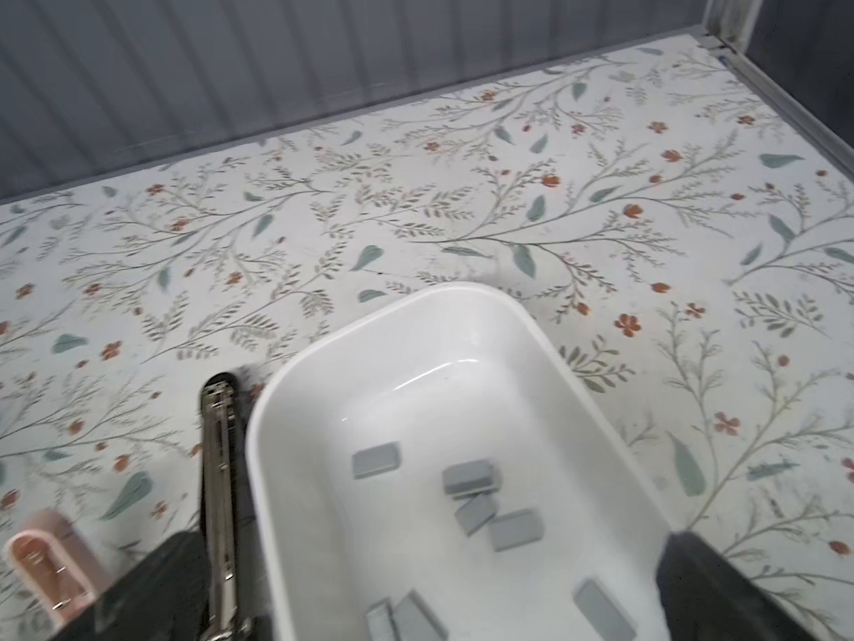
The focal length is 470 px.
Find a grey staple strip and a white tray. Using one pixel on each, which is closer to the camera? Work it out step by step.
Grey staple strip: pixel (592, 600), depth ≈ 22.9 cm
White tray: pixel (442, 375), depth ≈ 31.5 cm
Compare the depths: 22.9 < 31.5
Closer to the camera: grey staple strip
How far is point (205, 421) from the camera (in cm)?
29.6
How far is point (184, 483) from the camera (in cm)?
30.5
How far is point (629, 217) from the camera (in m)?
0.378
